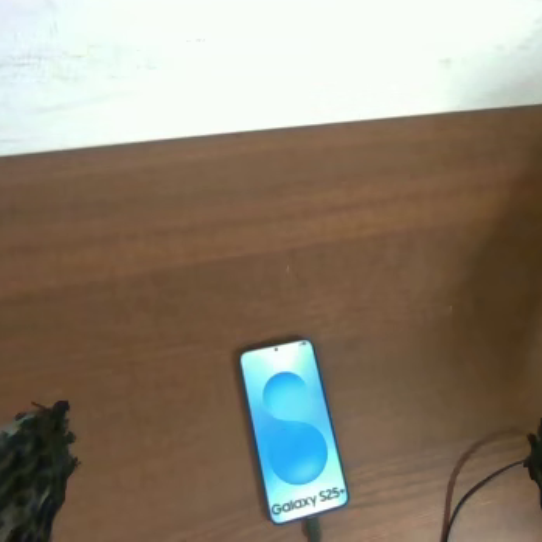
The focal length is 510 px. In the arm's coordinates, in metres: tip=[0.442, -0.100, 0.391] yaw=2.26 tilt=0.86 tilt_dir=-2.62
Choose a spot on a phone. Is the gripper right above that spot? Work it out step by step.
Phone: at (305, 486)
Spot straight below the gripper: (224, 460)
Gap right in the picture ≈ 0.074 m
Gap up in the picture ≈ -0.021 m
Picture right, in the arm's axes = (cos(yaw), sin(yaw)) = (cos(2.26), sin(2.26)) = (-0.636, 0.772)
Picture up, in the arm's axes = (-sin(yaw), cos(yaw)) = (-0.772, -0.636)
Move = gap right * picture right + gap up * picture up = 0.074 * (-0.636, 0.772) + (-0.021) * (-0.772, -0.636) = (-0.031, 0.070) m
Target = tip + move = (0.442, -0.100) + (-0.031, 0.070) = (0.411, -0.030) m
Length of the move = sqrt((-0.031)^2 + 0.070^2) = 0.077 m
Lined up (within 0.02 m)? 0.077 >= 0.02, so no
